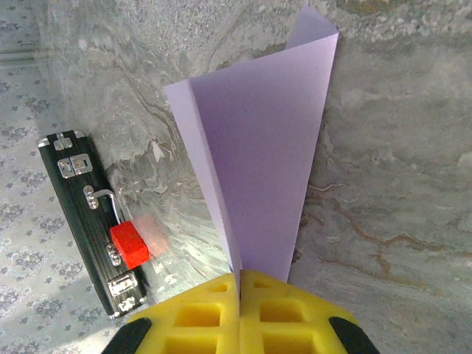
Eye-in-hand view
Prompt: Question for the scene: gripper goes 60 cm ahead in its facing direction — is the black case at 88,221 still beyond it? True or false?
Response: False.

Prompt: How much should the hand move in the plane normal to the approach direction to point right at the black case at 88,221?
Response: Left: 22.0 cm, then down: 16.9 cm.

